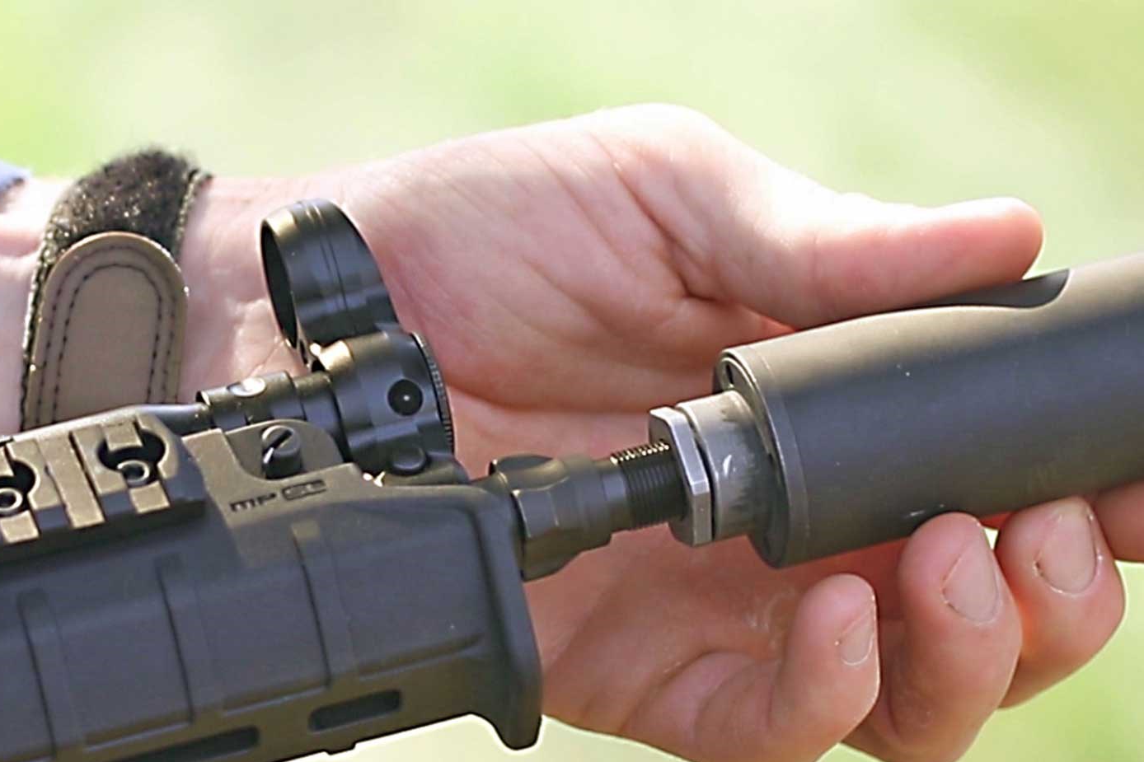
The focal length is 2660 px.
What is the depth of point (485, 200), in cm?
48.0
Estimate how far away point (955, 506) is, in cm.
40.1
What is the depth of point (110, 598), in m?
0.354
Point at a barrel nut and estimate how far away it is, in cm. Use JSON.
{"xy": [690, 475], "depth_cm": 39.1}
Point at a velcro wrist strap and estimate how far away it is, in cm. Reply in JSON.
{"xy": [110, 292], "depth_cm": 46.5}
